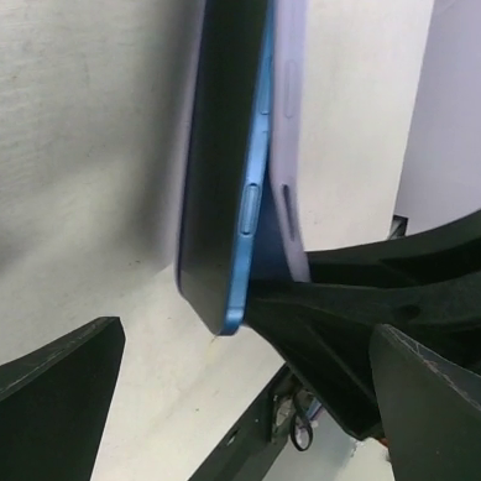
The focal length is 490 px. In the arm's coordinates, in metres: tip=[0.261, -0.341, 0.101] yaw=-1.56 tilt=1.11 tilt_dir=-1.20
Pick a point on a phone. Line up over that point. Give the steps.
Phone: pixel (229, 136)
Spot straight below the gripper: (56, 265)
Gap right in the picture ≈ 0.044 m
Gap up in the picture ≈ 0.045 m
Picture right, in the arm's axes = (cos(yaw), sin(yaw)) = (cos(-1.56), sin(-1.56)) = (0.011, -1.000)
Picture up, in the arm's axes = (-sin(yaw), cos(yaw)) = (1.000, 0.011)
Move = gap right × picture right + gap up × picture up = 0.044 × (0.011, -1.000) + 0.045 × (1.000, 0.011) = (0.045, -0.044) m
New position = tip + move = (0.261, -0.341) + (0.045, -0.044) = (0.306, -0.385) m
Length of the move = √(0.045² + (-0.044)²) = 0.063 m
Already lined up (within 0.02 m)? 0.063 ≥ 0.02, so no
